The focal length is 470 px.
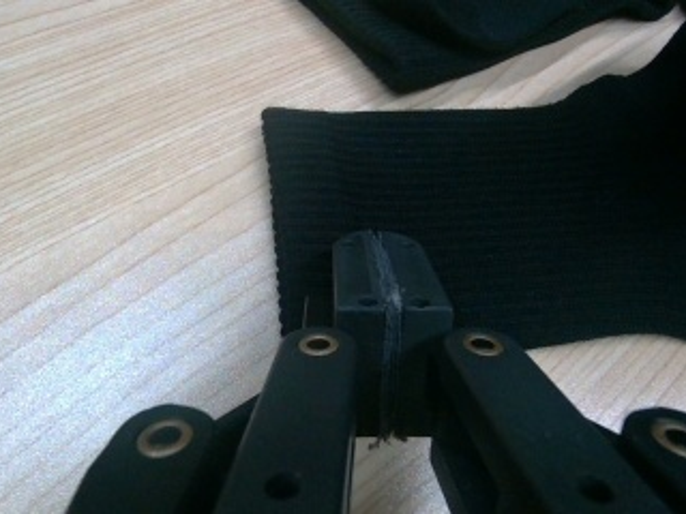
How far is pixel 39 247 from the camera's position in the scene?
4.53 inches

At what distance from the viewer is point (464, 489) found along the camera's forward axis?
0.216 feet

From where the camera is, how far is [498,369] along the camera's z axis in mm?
64

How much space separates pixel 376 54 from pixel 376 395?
0.113 metres

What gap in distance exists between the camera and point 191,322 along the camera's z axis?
0.361 ft

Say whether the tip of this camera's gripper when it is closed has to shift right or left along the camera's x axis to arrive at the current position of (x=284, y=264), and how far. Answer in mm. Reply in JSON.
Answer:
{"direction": "left", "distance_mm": 20}

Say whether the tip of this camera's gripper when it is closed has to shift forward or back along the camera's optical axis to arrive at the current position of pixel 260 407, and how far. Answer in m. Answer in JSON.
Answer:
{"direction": "back", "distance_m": 0.057}

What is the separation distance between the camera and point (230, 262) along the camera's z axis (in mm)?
118

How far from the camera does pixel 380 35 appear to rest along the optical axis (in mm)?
144

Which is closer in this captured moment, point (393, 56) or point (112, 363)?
point (112, 363)

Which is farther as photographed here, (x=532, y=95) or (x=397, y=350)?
(x=532, y=95)

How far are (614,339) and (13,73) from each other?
18.7cm

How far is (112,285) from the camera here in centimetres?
11.2

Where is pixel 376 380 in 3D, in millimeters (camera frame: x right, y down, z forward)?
(5, 20, 76)

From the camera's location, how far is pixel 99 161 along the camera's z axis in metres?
0.128

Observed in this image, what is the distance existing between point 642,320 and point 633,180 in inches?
1.67

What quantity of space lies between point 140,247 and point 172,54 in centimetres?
7.1

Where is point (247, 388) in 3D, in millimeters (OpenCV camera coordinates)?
(-22, 30, 104)

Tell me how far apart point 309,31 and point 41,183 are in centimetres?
9.8

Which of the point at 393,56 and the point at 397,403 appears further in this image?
the point at 393,56

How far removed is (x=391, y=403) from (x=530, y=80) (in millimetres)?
128

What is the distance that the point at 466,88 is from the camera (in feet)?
0.500

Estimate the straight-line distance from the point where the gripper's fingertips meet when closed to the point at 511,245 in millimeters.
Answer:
39

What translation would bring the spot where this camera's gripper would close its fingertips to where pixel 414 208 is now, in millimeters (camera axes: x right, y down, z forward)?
(12, -20, 4)

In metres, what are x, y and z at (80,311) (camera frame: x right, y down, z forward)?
(-0.063, 0.013, 0.109)

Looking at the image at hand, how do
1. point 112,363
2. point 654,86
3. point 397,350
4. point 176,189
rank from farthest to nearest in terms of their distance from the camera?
point 654,86
point 176,189
point 112,363
point 397,350

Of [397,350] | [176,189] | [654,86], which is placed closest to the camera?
[397,350]
